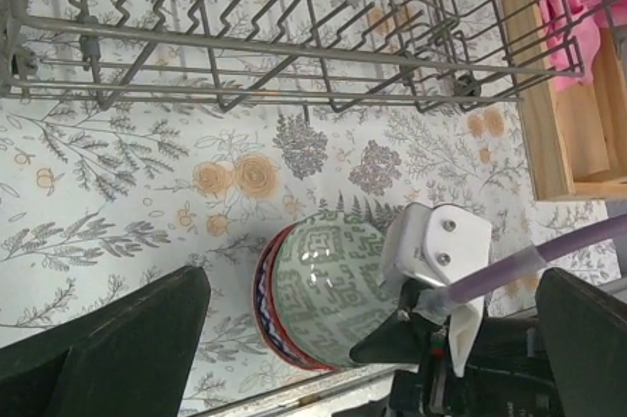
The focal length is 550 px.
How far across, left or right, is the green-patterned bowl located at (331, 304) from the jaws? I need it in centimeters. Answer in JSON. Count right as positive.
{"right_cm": -4.0}
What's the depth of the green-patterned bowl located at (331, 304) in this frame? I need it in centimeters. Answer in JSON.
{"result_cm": 45.2}
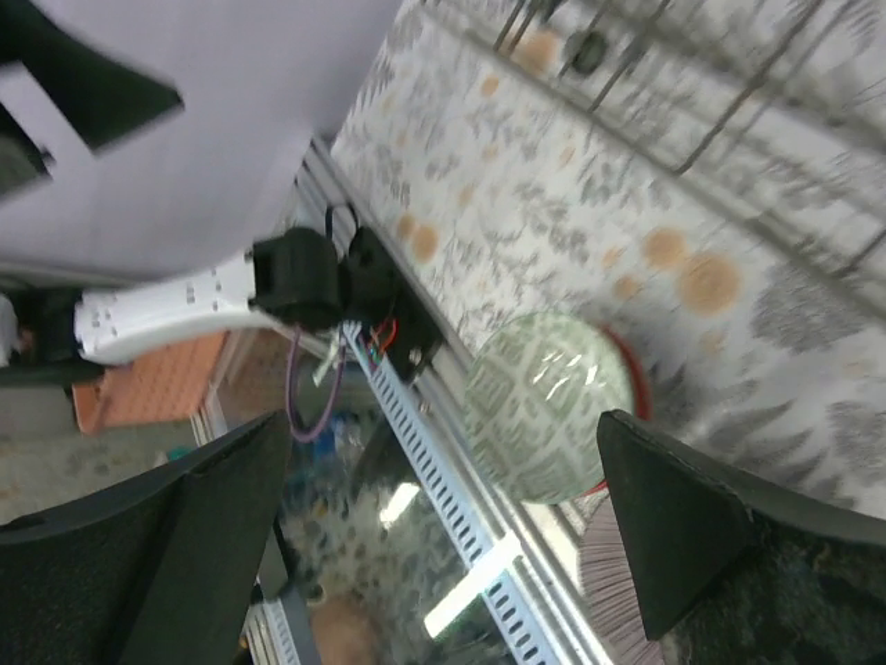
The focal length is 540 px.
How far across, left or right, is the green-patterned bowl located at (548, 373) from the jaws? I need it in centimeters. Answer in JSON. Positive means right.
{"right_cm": 7.1}
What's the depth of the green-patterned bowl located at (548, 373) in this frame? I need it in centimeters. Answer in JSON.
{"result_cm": 38.2}
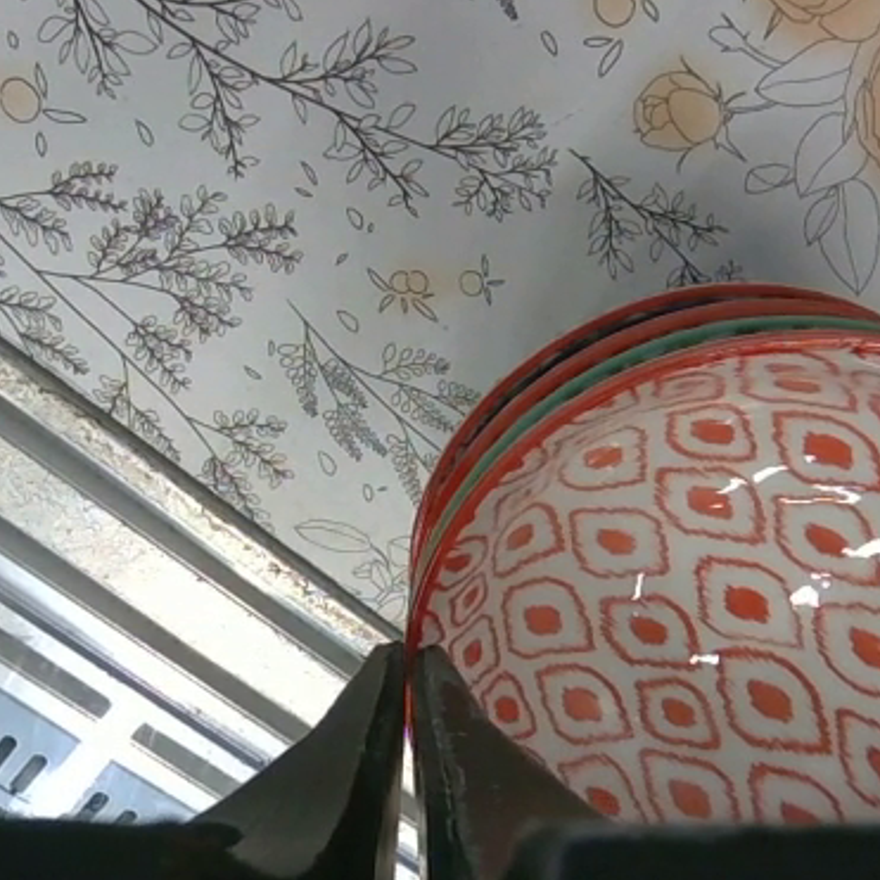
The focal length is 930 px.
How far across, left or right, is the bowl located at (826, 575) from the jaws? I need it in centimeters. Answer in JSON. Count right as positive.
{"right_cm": 8.3}
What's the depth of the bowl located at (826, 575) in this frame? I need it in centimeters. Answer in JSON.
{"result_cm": 18.3}
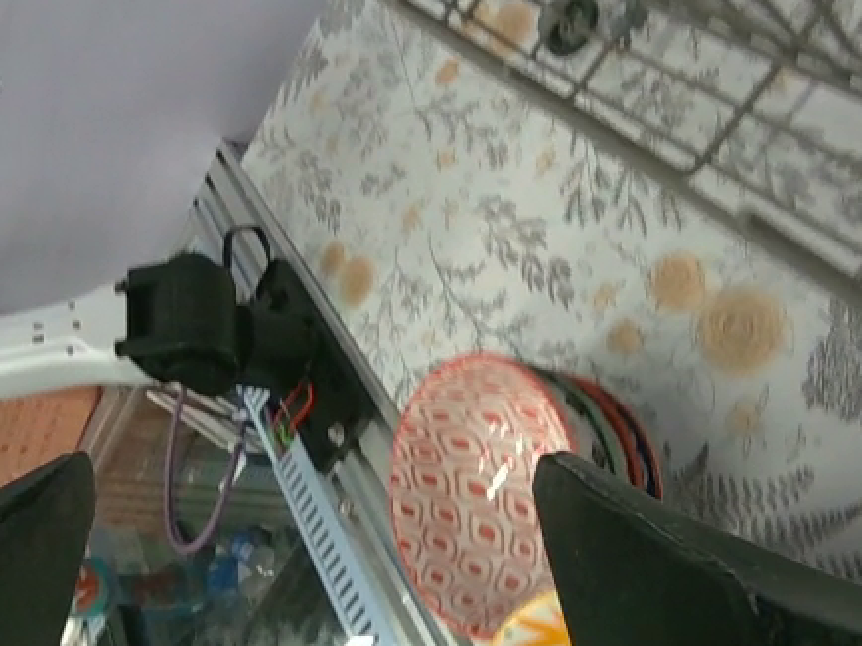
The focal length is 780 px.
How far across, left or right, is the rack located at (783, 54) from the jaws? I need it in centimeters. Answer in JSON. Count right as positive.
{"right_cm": 21.7}
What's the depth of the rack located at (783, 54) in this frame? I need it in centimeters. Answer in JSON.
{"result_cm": 36.2}
